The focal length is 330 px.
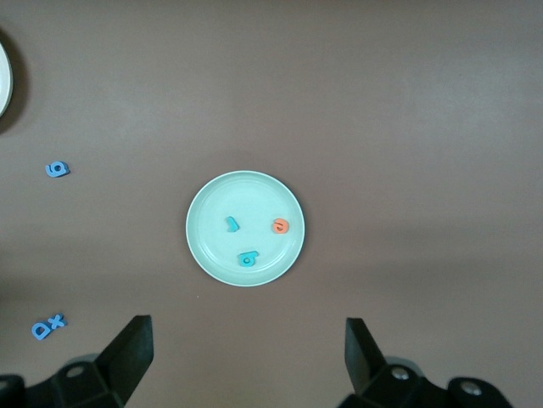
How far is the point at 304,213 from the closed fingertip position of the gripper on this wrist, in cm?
41.4

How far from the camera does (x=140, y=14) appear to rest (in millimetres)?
527

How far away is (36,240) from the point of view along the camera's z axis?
0.582 meters

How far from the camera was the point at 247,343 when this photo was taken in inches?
23.88

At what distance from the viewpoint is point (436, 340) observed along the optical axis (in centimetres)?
60.1

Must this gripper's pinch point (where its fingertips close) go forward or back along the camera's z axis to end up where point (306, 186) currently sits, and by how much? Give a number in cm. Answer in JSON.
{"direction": "forward", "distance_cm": 40.0}

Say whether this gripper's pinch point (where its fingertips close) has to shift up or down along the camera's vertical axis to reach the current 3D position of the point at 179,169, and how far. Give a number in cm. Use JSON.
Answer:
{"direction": "up", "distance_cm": 12.1}

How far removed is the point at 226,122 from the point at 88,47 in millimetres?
256

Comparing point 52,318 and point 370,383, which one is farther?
point 52,318

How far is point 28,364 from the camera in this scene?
61.8 centimetres

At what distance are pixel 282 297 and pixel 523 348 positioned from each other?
0.456 metres

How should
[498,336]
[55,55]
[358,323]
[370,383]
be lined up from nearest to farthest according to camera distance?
[370,383] < [358,323] < [55,55] < [498,336]

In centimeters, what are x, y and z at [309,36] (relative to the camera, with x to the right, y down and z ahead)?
(5.8, -27.4, 52.9)

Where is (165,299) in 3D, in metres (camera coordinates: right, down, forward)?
(-0.196, 0.172, 0.596)

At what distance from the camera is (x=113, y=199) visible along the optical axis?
1.870 feet

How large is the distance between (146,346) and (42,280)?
584 mm

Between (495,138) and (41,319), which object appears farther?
(41,319)

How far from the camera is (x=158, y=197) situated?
1.868 ft

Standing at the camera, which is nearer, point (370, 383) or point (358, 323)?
point (370, 383)

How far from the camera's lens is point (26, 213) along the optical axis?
57.4 centimetres

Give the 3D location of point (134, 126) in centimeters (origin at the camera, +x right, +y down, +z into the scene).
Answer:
(-23.5, -13.3, 55.2)

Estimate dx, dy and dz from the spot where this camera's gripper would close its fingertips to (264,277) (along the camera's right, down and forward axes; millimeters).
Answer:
(-5, 65, 406)

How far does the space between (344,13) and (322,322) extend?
52.9 centimetres

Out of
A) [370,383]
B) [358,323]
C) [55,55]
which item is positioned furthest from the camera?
[55,55]

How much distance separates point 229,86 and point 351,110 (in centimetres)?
20.7

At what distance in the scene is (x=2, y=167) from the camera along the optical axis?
0.562 metres

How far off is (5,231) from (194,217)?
0.346 m
